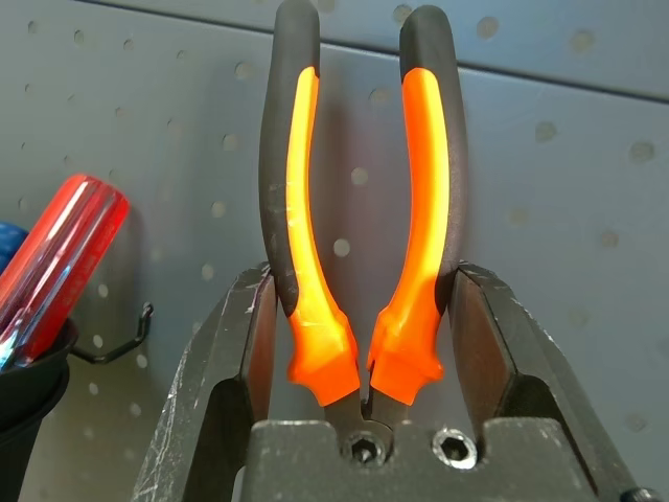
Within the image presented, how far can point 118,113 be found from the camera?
167mm

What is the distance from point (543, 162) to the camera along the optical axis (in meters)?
0.122

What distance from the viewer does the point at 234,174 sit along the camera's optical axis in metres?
0.153

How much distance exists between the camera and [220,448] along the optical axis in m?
0.084

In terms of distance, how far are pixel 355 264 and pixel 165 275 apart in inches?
3.20

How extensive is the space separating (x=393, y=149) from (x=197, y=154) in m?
0.075

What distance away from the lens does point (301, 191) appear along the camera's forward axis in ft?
0.390

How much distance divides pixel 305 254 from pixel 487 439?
0.067 metres

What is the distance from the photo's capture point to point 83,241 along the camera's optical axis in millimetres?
145

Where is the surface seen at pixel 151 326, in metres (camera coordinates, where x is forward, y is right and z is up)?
(0.176, -0.076, -0.033)

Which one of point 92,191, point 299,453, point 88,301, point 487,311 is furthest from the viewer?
point 88,301

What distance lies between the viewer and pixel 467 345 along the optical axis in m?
0.113

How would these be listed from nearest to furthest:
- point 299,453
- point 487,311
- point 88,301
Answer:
1. point 299,453
2. point 487,311
3. point 88,301

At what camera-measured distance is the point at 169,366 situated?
0.175 m

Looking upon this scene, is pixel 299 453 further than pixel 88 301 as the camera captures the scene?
No

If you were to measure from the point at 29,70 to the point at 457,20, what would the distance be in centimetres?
17.7

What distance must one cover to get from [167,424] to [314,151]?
97 millimetres

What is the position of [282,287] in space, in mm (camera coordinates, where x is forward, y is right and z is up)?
(119, -14, -11)

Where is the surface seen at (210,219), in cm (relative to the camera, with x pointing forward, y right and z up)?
(15.9, -4.6, 1.1)

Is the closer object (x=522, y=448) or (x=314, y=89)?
(x=522, y=448)

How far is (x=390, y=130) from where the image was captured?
13.4 cm

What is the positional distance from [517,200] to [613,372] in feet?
0.193

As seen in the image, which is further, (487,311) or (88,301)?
(88,301)
